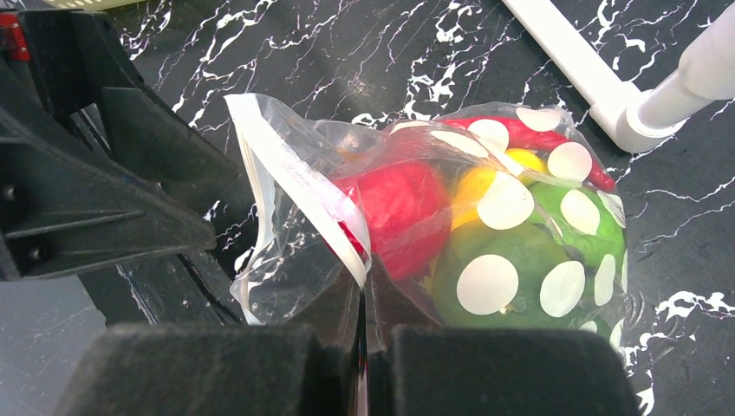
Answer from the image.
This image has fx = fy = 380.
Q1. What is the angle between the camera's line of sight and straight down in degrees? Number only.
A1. 19

